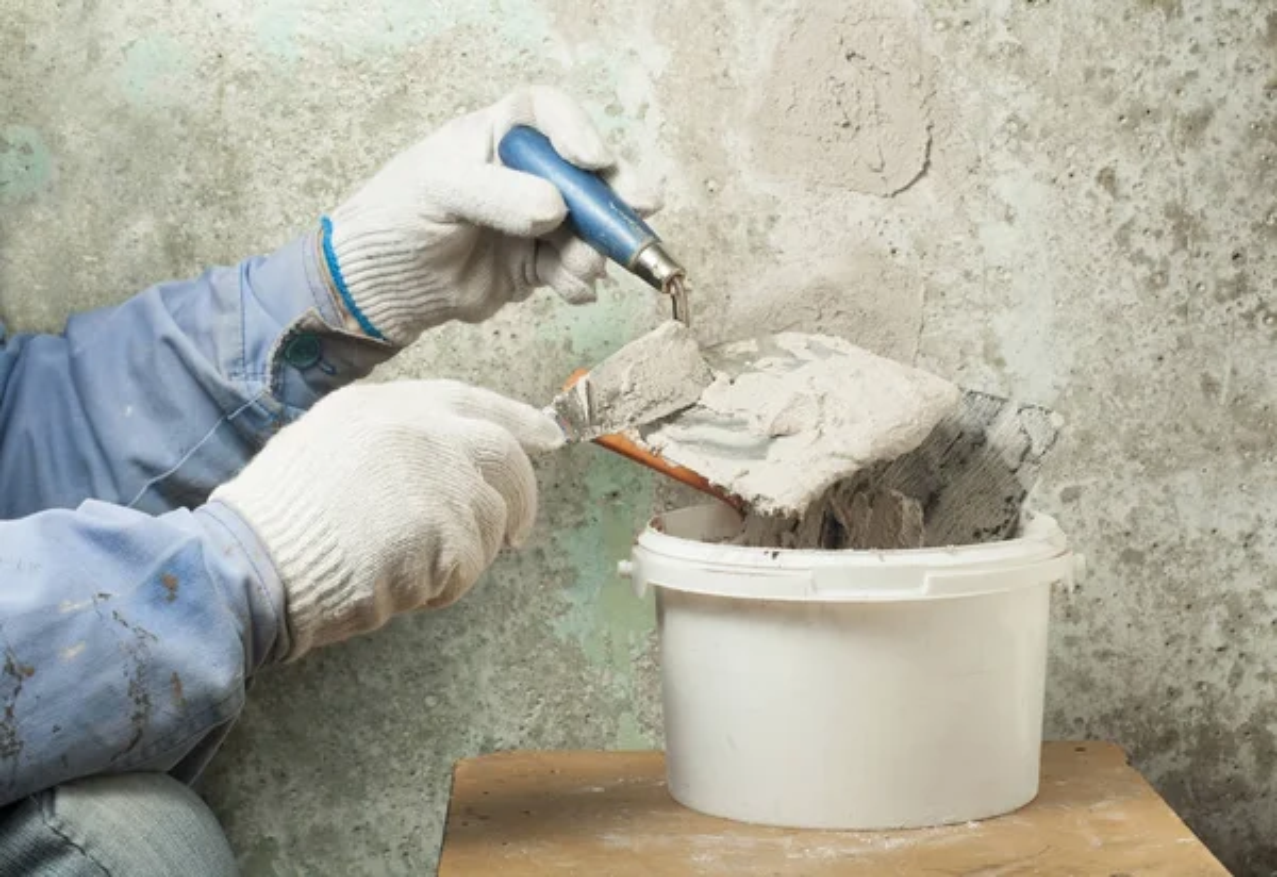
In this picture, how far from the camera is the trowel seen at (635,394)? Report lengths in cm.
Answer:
134 cm
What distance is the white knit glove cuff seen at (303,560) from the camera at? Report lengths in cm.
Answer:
116 cm
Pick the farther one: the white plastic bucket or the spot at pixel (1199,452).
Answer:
the spot at pixel (1199,452)
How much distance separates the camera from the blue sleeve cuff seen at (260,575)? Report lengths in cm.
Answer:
115 cm
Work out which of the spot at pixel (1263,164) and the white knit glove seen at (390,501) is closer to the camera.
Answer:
the white knit glove seen at (390,501)
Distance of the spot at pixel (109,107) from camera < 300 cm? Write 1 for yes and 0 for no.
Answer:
1
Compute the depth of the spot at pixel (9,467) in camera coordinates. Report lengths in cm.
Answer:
138 cm
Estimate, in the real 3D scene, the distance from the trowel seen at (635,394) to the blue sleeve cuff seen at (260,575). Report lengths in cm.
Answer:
27 cm
